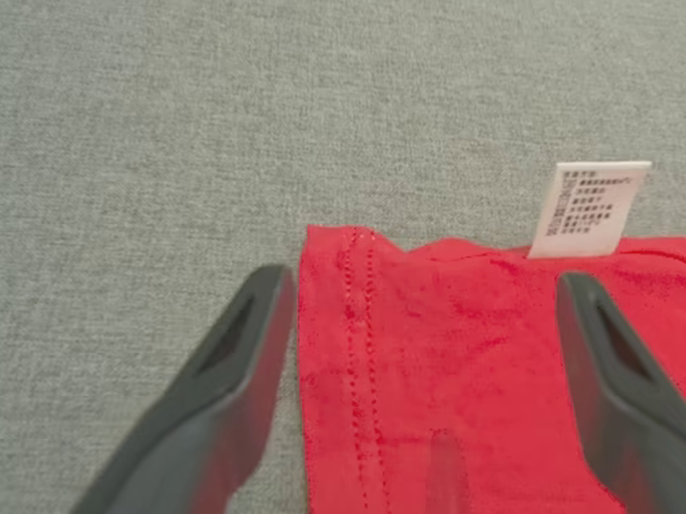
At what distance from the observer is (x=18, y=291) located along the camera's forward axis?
16.2 cm

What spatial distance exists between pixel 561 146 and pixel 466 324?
0.080 metres

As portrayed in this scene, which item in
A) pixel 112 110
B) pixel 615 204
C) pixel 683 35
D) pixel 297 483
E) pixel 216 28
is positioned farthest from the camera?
pixel 683 35

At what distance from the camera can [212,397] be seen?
0.080 meters

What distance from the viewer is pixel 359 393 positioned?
15.3cm

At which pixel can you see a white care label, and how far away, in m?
[588, 208], 0.167 m

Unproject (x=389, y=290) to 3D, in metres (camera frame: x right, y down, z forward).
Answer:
(0.012, 0.008, 0.165)

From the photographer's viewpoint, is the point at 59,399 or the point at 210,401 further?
the point at 59,399

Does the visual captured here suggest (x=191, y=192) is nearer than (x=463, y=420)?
No

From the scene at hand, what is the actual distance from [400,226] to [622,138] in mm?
90

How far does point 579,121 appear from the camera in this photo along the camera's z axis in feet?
0.709

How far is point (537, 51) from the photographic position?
0.235m

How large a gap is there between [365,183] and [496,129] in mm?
51

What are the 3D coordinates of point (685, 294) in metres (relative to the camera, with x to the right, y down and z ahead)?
(0.097, 0.011, 0.177)

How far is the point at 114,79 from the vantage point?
0.660ft

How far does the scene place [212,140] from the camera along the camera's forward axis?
19.2cm

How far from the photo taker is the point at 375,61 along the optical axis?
0.219 metres
